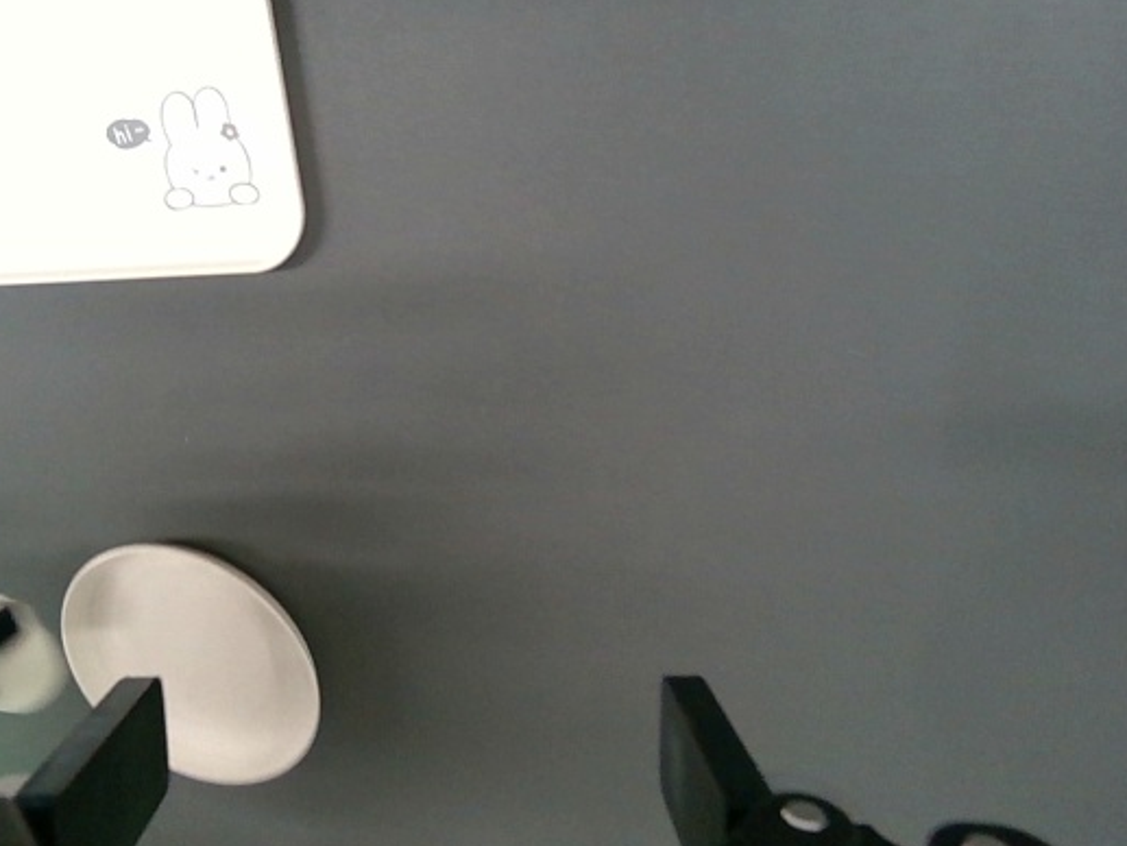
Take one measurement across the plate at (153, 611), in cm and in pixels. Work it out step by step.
True size ≈ 20.1 cm
Edges: (80, 569), (307, 749)
Apparent size = sqrt((307 - 80)^2 + (749 - 569)^2) = 290 px
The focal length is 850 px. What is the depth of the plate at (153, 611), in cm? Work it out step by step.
Depth = focal length * true size / apparent size = 850 * 20.1 / 290 = 58.9 cm
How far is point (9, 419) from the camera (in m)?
0.57
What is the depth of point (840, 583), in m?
0.47
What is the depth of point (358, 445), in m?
0.51
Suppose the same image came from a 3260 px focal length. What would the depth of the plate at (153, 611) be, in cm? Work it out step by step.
Depth = focal length * true size / apparent size = 3260 * 20.1 / 290 = 226.0 cm
